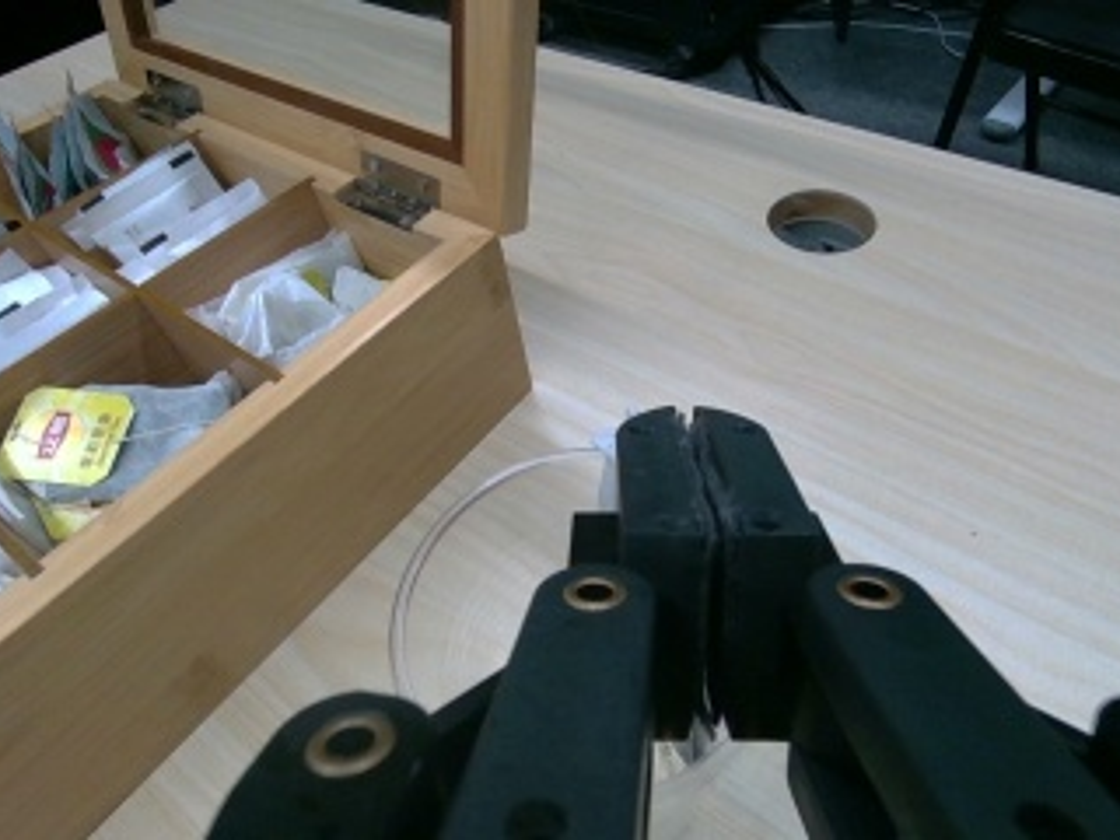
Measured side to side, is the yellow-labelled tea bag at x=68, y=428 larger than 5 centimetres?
No.

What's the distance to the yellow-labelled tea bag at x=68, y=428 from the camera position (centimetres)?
21.5 centimetres.

